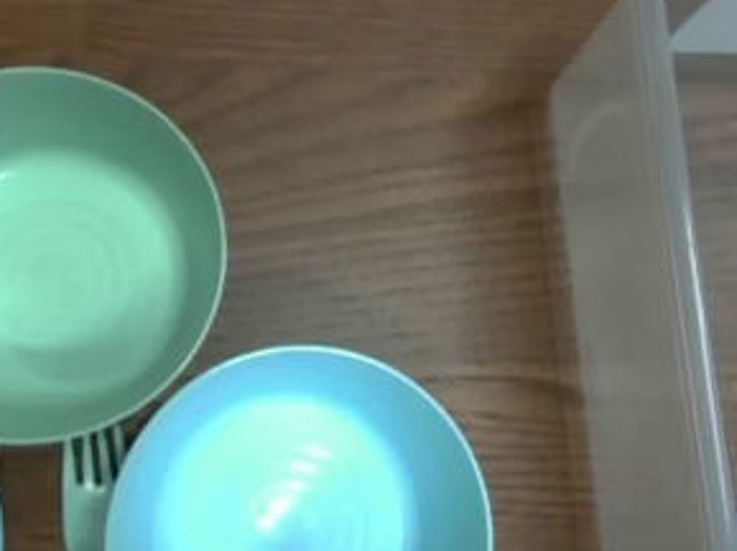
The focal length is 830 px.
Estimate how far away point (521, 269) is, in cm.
33.1
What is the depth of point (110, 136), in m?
0.290
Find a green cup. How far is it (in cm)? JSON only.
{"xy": [29, 223], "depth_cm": 30.0}
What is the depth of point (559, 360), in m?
0.327
